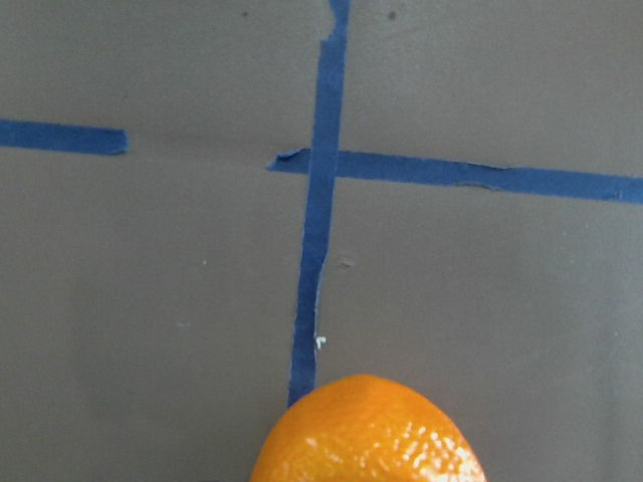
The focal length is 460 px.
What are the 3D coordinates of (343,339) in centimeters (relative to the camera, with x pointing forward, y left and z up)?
(17.2, -0.8, -3.7)

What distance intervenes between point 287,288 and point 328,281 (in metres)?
0.015

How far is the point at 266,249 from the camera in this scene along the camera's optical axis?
0.172 meters

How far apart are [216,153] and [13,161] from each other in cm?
7.4

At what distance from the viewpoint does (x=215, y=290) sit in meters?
0.171

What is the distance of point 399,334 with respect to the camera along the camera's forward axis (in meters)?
0.173

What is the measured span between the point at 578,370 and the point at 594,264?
0.133 ft

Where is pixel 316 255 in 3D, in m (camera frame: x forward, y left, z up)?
(0.172, 0.002, -0.006)

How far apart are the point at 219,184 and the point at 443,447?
0.114m

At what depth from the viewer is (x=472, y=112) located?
17.5 cm

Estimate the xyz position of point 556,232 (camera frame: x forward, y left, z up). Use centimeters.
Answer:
(17.6, -8.8, 0.3)

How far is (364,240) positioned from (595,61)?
11.2 centimetres

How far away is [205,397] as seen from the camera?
0.170 m

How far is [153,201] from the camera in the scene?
0.560 ft

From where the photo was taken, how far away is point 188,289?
171 millimetres

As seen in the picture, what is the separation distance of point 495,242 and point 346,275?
0.058 metres

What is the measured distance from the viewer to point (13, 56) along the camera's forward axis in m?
0.169

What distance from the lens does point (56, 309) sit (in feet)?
0.554
